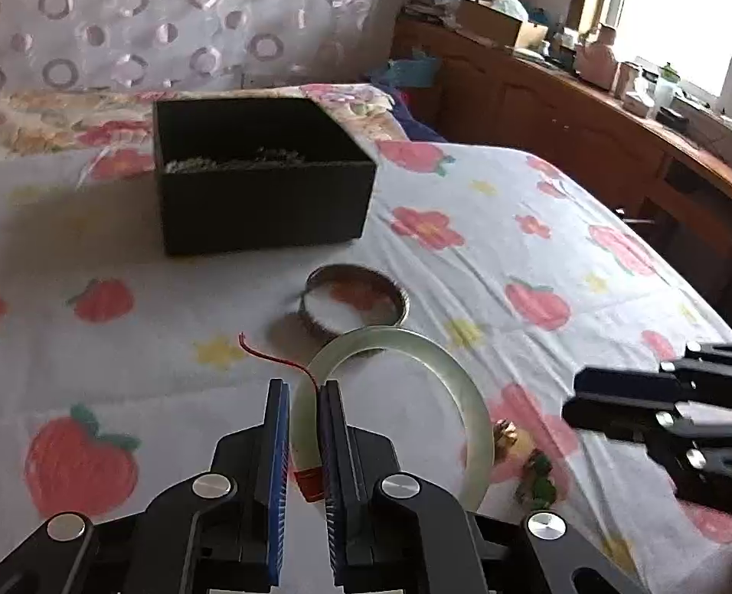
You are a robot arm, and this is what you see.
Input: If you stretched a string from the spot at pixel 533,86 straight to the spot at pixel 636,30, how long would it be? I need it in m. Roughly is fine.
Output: 0.7 m
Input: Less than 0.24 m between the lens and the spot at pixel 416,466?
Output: yes
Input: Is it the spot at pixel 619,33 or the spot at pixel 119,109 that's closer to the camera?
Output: the spot at pixel 119,109
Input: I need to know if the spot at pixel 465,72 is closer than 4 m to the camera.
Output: yes
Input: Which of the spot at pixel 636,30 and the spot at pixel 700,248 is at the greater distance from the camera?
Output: the spot at pixel 636,30
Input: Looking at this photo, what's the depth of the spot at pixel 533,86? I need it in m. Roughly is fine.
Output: 1.5 m
